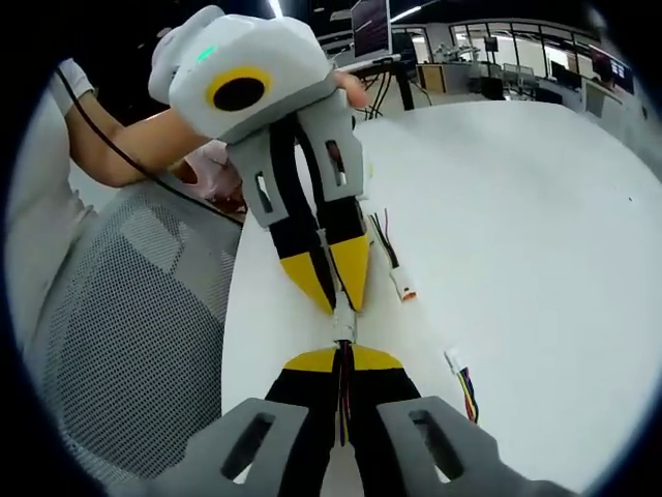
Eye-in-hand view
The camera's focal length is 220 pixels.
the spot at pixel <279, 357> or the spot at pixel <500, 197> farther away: spot at pixel <500, 197>
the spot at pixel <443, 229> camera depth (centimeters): 17.6
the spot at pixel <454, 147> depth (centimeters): 26.6
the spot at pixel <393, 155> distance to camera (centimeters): 29.2
